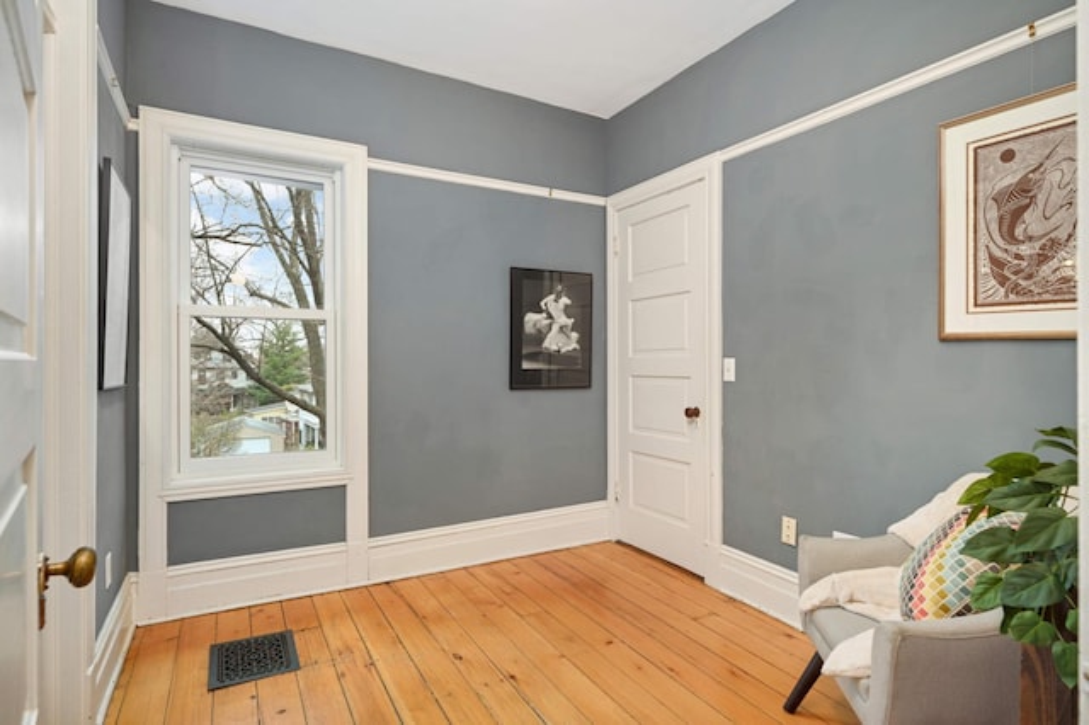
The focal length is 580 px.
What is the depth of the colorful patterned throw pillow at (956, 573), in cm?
147.4
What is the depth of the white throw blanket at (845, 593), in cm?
175.0
